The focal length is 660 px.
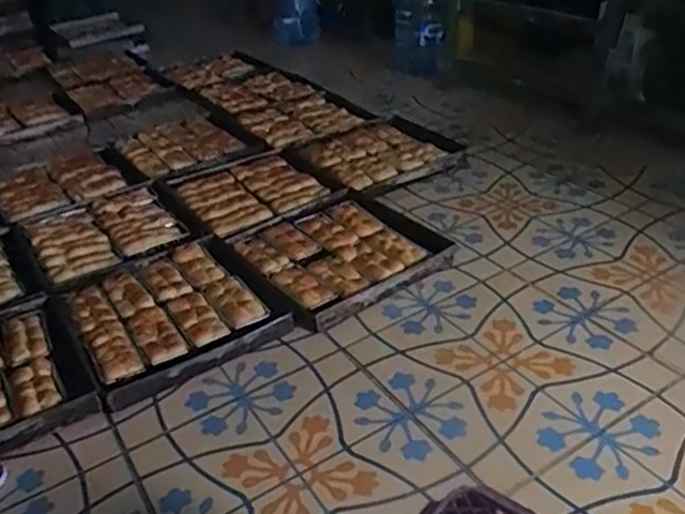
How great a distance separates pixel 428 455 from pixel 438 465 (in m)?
0.026

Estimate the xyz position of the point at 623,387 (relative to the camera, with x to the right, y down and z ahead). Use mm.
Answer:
(563, 261, 1319)

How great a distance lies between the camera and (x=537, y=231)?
5.980ft

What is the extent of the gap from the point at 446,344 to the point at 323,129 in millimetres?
1193

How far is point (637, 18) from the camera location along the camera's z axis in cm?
218.7

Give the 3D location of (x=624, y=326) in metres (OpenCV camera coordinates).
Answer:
(0.637, 0.156, 1.486)

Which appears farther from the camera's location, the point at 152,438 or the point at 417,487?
the point at 152,438

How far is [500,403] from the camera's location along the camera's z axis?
130.5 centimetres

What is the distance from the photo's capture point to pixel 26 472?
50.26 inches

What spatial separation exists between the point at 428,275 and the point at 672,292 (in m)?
0.585

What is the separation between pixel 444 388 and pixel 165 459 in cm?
56.9

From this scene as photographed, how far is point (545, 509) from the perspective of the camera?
110.4 cm

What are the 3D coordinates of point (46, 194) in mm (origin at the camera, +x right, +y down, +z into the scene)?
(-961, -203, 2138)

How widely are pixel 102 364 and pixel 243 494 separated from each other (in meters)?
0.460

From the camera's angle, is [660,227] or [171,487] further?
[660,227]

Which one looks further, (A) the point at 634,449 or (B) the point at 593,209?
(B) the point at 593,209

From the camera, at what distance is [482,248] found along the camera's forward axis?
1.774 meters

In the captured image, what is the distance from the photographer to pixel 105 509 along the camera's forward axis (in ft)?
3.862

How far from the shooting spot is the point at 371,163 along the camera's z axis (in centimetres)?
208.9

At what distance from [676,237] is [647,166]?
1.282 feet

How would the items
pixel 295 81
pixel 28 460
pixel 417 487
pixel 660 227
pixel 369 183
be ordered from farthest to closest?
pixel 295 81 > pixel 369 183 > pixel 660 227 > pixel 28 460 > pixel 417 487

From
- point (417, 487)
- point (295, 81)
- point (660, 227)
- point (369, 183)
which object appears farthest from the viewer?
point (295, 81)

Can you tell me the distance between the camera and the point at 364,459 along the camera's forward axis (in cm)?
122.2
